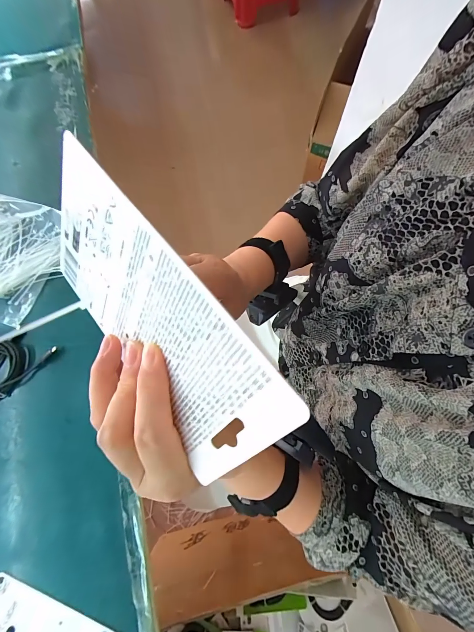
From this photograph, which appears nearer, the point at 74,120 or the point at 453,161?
the point at 453,161

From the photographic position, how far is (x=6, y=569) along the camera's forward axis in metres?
0.335

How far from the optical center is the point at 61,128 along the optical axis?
1.702 ft

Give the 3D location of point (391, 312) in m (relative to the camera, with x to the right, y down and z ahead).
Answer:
(0.124, -0.002, 0.222)

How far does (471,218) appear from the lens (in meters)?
0.160

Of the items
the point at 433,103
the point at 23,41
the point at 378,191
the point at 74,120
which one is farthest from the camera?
the point at 23,41

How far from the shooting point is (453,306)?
0.559 ft

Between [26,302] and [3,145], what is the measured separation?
0.328 m

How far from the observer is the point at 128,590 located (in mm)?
325

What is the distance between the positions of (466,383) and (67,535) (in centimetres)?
44.1

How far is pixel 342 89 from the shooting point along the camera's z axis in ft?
2.905

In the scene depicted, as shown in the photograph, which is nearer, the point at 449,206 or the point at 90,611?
the point at 449,206

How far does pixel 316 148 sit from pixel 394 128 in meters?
0.973

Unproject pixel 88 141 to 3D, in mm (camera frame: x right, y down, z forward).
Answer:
(-273, -322, 509)

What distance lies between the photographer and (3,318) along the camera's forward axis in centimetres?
41.6

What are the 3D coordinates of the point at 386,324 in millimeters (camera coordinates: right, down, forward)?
(123, 7, 226)

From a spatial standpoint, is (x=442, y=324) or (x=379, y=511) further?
(x=379, y=511)

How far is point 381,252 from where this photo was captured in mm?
216

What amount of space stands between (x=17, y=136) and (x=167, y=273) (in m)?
0.629

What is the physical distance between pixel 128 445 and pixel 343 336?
0.212 meters

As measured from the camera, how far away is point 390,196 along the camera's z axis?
218 millimetres

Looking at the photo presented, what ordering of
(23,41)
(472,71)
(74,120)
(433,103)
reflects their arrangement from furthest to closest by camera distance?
(23,41) → (74,120) → (433,103) → (472,71)

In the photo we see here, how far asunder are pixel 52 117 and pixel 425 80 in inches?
24.73
